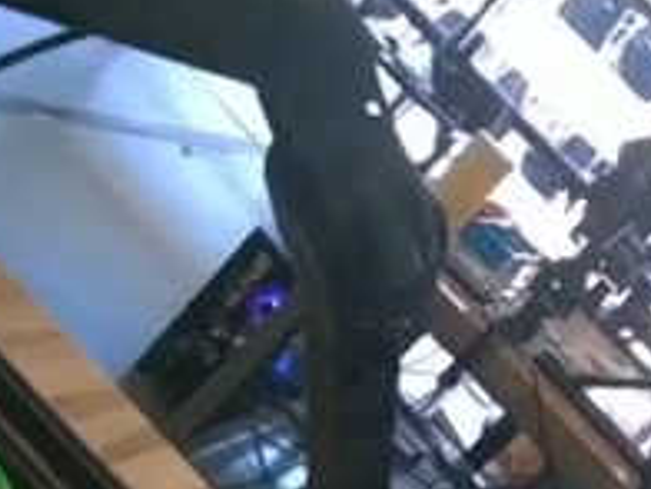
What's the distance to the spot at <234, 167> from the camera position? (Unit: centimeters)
468 centimetres
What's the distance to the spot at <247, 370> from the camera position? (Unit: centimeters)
215 centimetres
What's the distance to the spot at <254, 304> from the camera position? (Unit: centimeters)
270 centimetres
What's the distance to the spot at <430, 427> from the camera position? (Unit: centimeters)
285 centimetres
